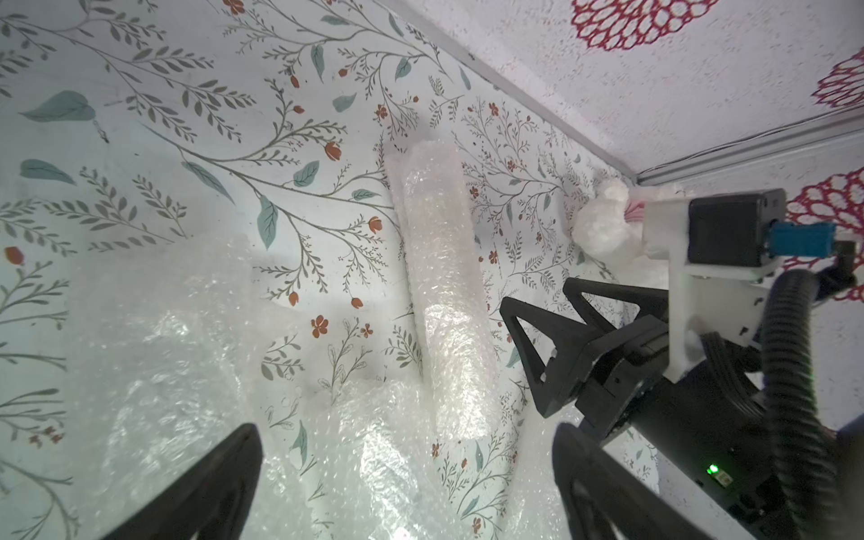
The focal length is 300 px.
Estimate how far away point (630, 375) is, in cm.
15.8
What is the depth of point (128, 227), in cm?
19.5
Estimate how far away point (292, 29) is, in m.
0.265
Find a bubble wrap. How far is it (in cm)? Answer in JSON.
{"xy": [424, 173], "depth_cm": 30.6}
